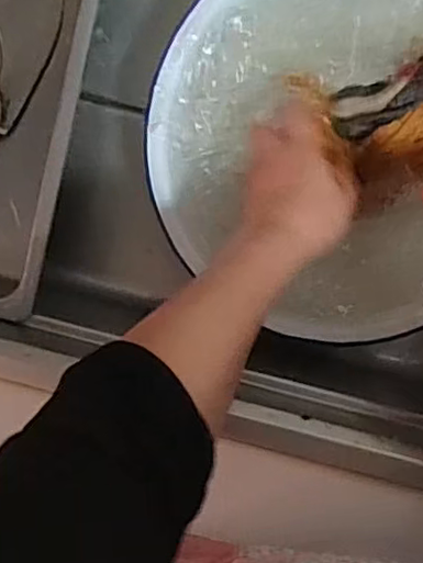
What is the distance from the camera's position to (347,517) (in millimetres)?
397

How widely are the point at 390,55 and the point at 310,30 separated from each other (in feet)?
0.211

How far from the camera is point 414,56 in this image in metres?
0.539

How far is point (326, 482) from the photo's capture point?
402 millimetres

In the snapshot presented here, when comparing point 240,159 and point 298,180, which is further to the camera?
point 240,159

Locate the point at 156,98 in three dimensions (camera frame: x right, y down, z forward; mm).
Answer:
(-42, -135, 520)

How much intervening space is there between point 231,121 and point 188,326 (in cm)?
24.0

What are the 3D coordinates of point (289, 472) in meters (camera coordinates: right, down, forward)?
(0.049, 0.120, 0.404)

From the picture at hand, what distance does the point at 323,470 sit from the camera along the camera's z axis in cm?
40.4

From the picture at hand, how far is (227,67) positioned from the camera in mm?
542

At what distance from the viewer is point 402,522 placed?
391mm

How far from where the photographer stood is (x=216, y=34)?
0.536 metres

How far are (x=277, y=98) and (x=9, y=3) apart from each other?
0.222 metres

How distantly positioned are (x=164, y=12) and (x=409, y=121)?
0.239 m

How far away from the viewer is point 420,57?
0.536 metres

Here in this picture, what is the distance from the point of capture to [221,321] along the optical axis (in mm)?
381

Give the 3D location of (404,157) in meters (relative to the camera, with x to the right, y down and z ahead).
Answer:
(0.149, -0.093, 0.532)

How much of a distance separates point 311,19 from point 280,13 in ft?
0.078

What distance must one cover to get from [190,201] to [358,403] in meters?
0.201
